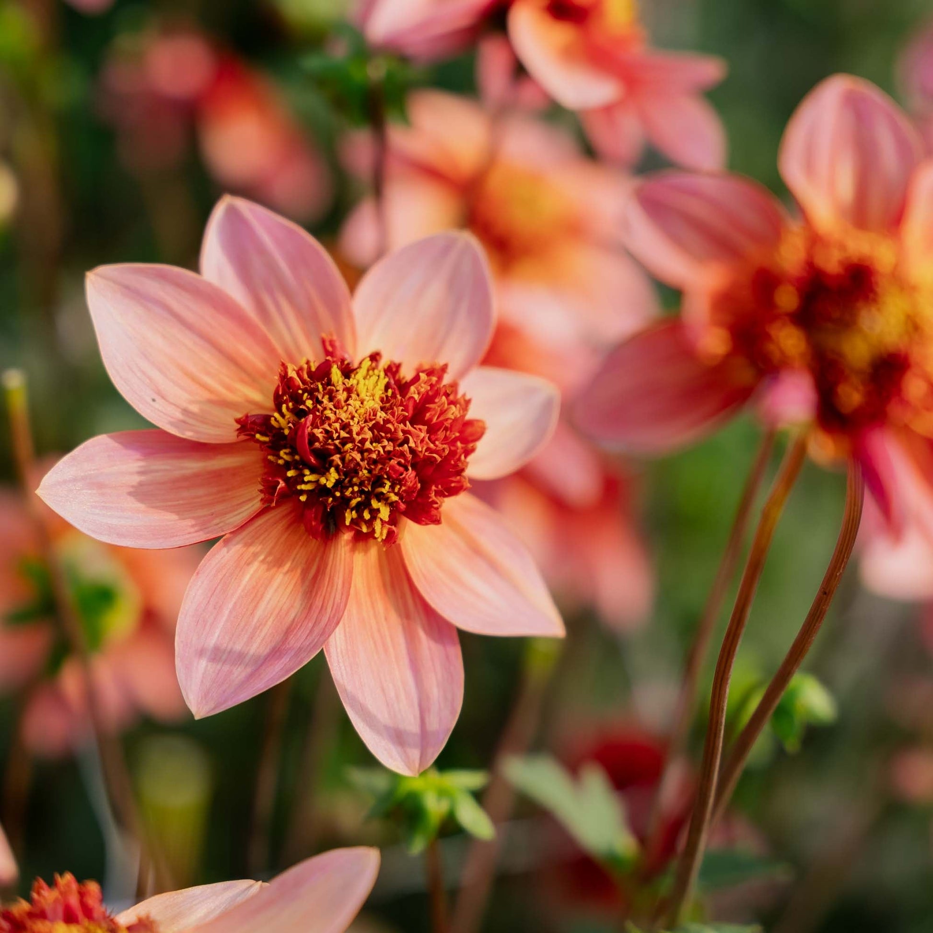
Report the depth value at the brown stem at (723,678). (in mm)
218 millimeters
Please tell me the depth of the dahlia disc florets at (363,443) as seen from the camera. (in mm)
249 millimeters
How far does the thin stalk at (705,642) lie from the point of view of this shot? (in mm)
270 millimeters
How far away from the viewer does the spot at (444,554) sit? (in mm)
252 millimeters
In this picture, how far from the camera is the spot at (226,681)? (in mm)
230 millimeters
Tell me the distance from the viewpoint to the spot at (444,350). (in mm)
263 millimeters
